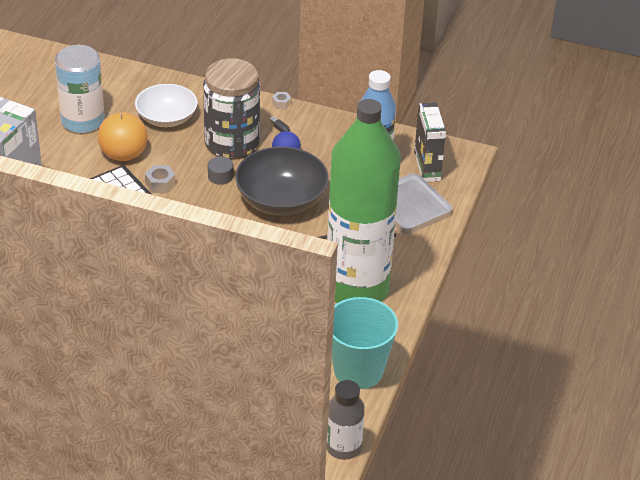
In this picture, how far from the camera is the cylinder at (220, 170)? Answer: about 2.29 metres
Depth estimate for the bottle at (345, 421), please. Answer: about 1.89 metres
how far away is the tray at (418, 205) from the camera in this shot Answer: about 2.28 metres
How far from the camera would you say the jar at (231, 108) is? Answer: about 2.28 metres
Find the distance between pixel (365, 364) and the camera. Answer: about 1.98 metres
Do you think pixel (144, 60) or pixel (265, 194) is closer to the camera? Answer: pixel (265, 194)
Guess how far pixel (354, 117) is from the lens. Answer: about 2.43 metres
Pixel (354, 117) to the tray at (418, 205), how far? Answer: about 0.22 metres
